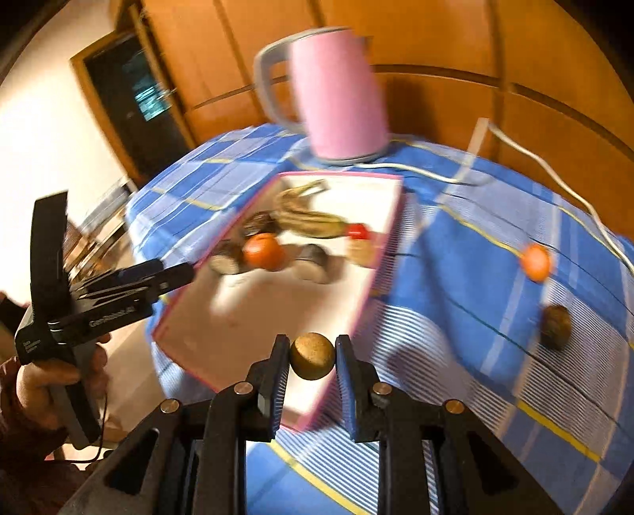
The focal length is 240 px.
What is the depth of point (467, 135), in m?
0.331
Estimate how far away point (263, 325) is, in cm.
22.1
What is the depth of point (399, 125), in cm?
42.6
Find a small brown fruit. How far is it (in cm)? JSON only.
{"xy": [312, 355], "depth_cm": 10.7}
